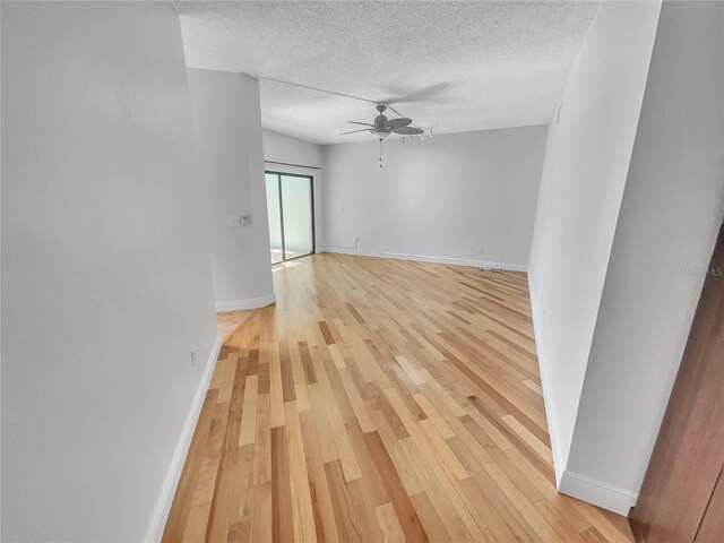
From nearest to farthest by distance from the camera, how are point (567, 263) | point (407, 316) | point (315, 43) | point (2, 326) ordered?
point (2, 326) → point (567, 263) → point (315, 43) → point (407, 316)

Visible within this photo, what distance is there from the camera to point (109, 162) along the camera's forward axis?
106 centimetres

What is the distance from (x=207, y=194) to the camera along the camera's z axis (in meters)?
3.36

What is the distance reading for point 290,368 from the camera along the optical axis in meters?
2.44

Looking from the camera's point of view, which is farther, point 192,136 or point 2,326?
point 192,136

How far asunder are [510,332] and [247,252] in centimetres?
317

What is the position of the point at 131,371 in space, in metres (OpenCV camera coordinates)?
(-0.87, 0.38, 1.10)

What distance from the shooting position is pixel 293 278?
17.3 feet

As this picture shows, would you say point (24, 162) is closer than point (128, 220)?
Yes

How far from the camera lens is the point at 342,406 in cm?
198

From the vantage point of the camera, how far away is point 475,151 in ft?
18.9

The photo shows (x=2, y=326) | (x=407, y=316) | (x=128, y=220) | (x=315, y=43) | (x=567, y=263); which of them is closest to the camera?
(x=2, y=326)

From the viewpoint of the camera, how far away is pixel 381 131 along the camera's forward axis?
3.77m

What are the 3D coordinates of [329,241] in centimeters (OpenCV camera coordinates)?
(-86, -80, 780)

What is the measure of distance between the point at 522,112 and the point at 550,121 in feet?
2.44

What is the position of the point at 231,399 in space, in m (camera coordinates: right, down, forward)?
(-0.92, 0.91, 2.06)

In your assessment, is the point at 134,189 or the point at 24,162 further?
the point at 134,189

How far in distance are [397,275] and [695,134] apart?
4.61 meters

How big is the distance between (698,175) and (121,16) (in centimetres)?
229

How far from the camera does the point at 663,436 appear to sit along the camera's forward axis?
3.75 ft

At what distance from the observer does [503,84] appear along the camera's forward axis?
10.9 ft

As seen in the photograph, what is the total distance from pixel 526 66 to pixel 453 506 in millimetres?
3639

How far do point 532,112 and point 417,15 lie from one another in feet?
10.6
